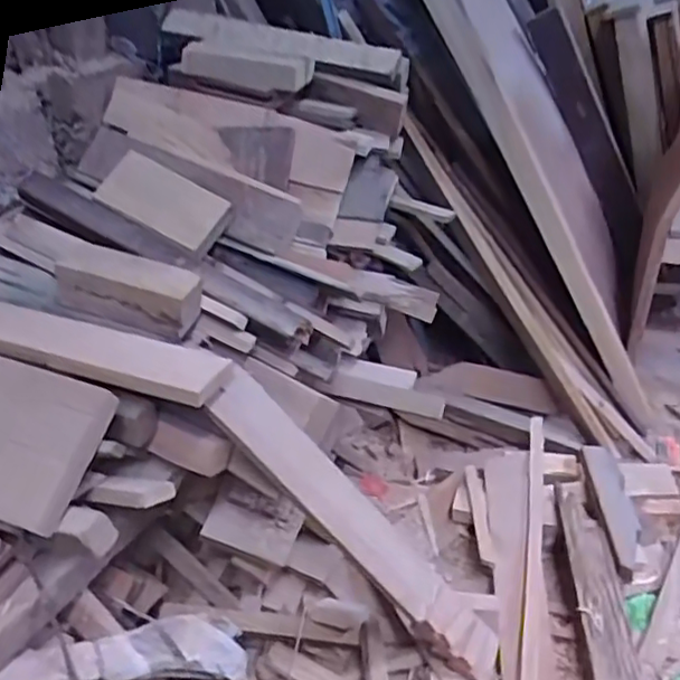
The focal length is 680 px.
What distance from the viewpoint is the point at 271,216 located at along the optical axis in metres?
1.193

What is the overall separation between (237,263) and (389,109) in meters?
0.416

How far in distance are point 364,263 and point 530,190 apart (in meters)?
0.364

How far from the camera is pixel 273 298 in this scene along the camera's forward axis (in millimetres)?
1141

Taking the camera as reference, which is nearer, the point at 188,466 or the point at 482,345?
the point at 188,466

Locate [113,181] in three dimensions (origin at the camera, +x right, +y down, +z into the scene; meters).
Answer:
(-0.389, -0.272, 1.174)

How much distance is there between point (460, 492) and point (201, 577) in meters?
0.578

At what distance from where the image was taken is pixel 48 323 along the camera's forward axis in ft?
3.358

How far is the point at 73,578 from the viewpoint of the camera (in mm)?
927

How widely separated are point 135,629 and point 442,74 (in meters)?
1.166

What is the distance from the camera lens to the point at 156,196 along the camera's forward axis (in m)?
1.172

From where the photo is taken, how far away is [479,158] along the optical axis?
1.580 metres

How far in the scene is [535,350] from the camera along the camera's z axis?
1744 mm

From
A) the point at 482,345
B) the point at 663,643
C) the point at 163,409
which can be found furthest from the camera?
the point at 482,345

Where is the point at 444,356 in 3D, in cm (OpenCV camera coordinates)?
(28.2, 4.4, 184.2)

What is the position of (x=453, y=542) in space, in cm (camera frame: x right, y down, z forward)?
(23.9, 42.8, 144.2)

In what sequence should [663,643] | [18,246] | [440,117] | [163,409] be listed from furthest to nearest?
[440,117]
[663,643]
[18,246]
[163,409]

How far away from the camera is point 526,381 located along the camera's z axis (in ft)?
5.791

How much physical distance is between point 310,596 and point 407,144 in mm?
920

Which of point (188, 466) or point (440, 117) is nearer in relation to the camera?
point (188, 466)

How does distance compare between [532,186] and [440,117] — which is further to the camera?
[440,117]

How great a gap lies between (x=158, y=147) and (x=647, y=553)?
4.093 ft

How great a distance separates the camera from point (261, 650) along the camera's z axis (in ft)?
3.951
